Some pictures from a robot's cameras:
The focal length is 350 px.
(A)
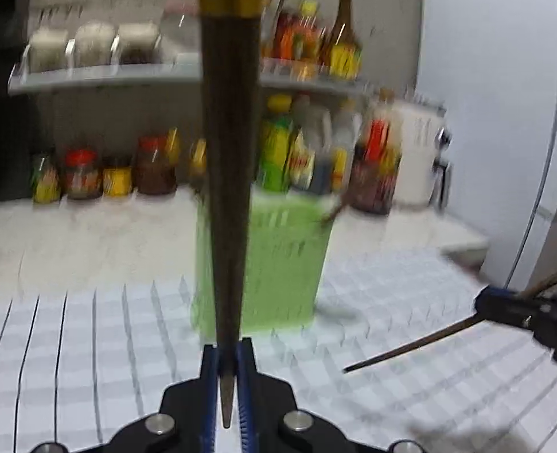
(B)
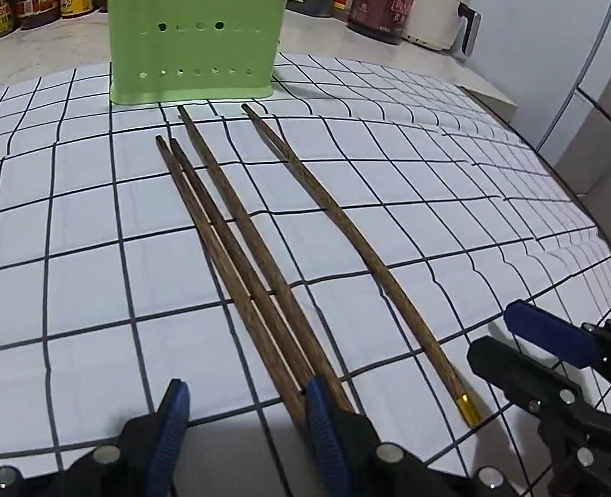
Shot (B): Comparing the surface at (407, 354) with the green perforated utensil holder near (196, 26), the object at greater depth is the green perforated utensil holder near (196, 26).
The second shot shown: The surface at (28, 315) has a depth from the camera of 5 inches.
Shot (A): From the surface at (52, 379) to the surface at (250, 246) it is 9 inches.
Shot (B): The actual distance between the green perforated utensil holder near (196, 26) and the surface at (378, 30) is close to 20 inches.
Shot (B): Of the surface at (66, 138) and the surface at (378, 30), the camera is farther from the surface at (378, 30).
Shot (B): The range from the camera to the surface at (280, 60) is 15 inches.
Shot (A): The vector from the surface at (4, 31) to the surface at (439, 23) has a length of 45 inches.
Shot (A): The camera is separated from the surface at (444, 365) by 15 inches.
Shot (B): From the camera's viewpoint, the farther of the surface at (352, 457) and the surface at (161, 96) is the surface at (161, 96).
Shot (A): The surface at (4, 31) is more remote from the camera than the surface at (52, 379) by 9 inches.
